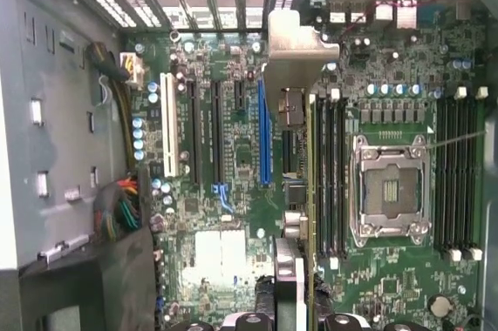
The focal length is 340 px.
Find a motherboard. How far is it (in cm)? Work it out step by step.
Position in the image: (399, 96)
Endpoints: (152, 193), (480, 166)
Size in the image = sqrt((480 - 152)^2 + (193 - 166)^2) = 329 px
Physical size: about 30.4 cm
Distance from the camera = focal length * physical size / size in the image = 340 * 30.4 / 329 = 31.4 cm
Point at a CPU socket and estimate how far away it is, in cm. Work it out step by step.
Position in the image: (391, 175)
Endpoints: (389, 146), (390, 236)
Size in the image = sqrt((390 - 389)^2 + (236 - 146)^2) = 90 px
Physical size: about 8.3 cm
Distance from the camera = focal length * physical size / size in the image = 340 * 8.3 / 90 = 31.4 cm
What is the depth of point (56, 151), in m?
0.197
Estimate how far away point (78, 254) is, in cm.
19.5
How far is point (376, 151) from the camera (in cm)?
31.2
